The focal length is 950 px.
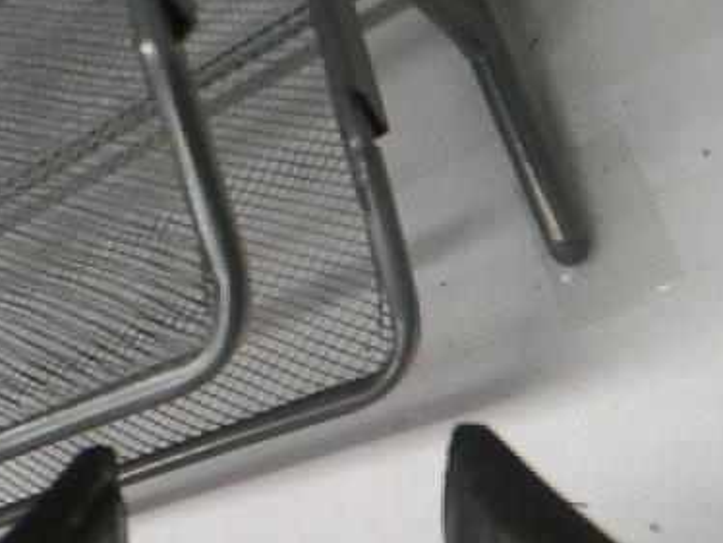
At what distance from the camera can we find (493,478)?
0.10 m

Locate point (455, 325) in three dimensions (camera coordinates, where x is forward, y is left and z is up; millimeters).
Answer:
(256, -25, -14)

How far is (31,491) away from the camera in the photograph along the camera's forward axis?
0.953 ft

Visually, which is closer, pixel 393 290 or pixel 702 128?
pixel 393 290

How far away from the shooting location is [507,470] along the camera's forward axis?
0.10 metres

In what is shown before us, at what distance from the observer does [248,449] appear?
28.7 centimetres

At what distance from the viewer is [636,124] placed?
23.8cm

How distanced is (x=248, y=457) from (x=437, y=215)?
9.3 centimetres

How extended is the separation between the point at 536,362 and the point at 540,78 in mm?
73

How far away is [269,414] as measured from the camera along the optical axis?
9.04 inches

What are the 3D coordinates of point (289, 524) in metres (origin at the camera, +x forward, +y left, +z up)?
(0.276, 0.021, -0.073)

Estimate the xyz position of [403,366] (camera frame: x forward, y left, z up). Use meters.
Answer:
(0.209, -0.009, -0.021)

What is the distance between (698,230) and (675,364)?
0.102 ft

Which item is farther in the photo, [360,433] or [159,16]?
[360,433]

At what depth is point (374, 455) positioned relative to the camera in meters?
0.26

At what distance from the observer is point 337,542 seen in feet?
0.87

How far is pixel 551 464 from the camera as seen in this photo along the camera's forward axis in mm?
238

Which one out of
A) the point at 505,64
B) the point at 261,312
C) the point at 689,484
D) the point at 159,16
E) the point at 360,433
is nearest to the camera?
the point at 159,16

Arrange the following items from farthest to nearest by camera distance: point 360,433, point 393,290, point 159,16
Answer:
1. point 360,433
2. point 393,290
3. point 159,16

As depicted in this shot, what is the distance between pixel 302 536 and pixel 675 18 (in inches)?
6.61

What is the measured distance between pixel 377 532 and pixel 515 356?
0.201 ft

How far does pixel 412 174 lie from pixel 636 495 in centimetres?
10.1
